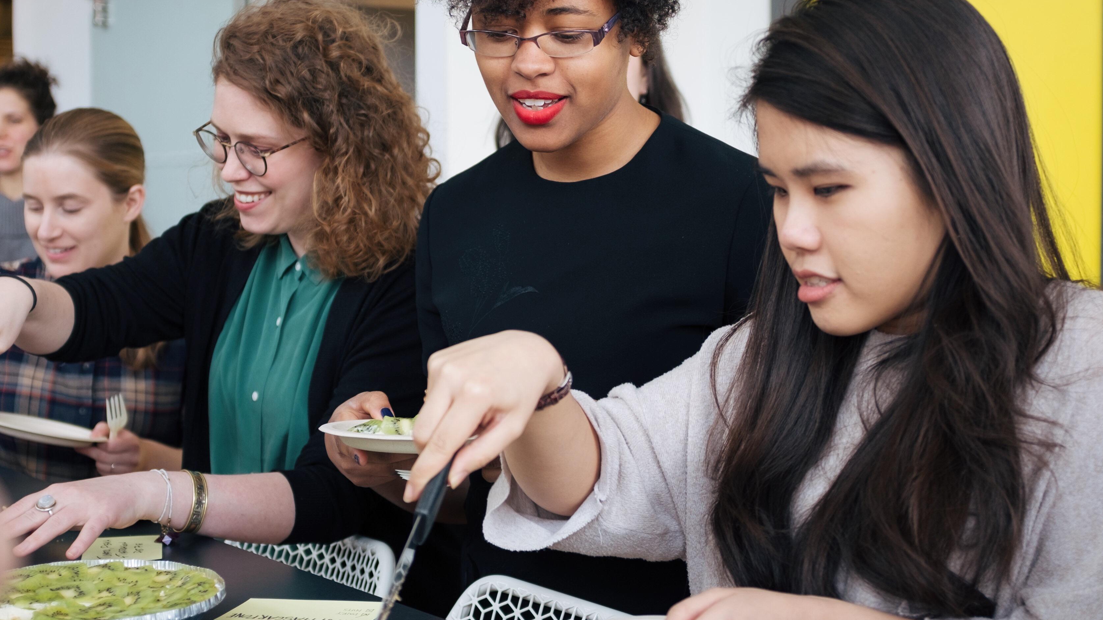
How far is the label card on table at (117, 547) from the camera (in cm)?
172.0
